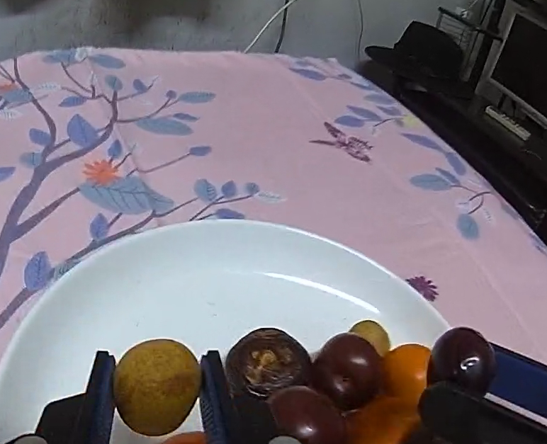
(1) What's the camera's distance to the spot at pixel [443, 80]?
A) 109.7 centimetres B) 74.9 centimetres
Solution: A) 109.7 centimetres
(2) Please report the distance between the lens and the spot at pixel [150, 358].
A) 3.2 centimetres B) 6.0 centimetres C) 11.0 centimetres
Solution: C) 11.0 centimetres
(3) Estimate the distance that separates the spot at pixel [443, 80] and the spot at pixel [385, 223].
A) 91.4 centimetres B) 131.9 centimetres
Solution: A) 91.4 centimetres
(4) Estimate how far the spot at pixel [414, 423] lies from the spot at pixel [150, 358] in the physical scene.
A) 2.1 centimetres B) 6.9 centimetres C) 12.5 centimetres D) 3.8 centimetres
Solution: C) 12.5 centimetres
